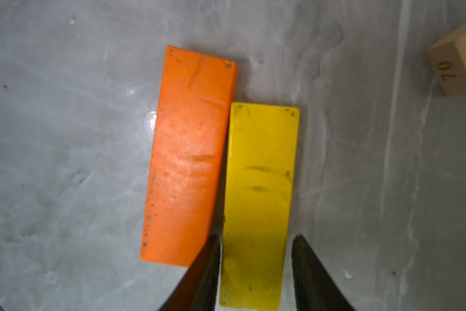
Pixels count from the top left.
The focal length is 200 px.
For alignment with the orange plank at <188, 156>, is a left correction of the hand required?
Yes.
From where the fingers are now, what move reaches the yellow plank at <260, 156>? Give all three directions. Tell me briefly.
Should be 0.2cm to the right, 4.2cm up and 0.9cm forward.
Camera-to-orange plank at <188, 156> range? Tell me briefly.
8.4cm, roughly.
State the up/down offset of the orange plank at <188, 156> from the gripper's pointing line in the tool frame. Answer in a sentence.
Shift 4.2cm up to line up.
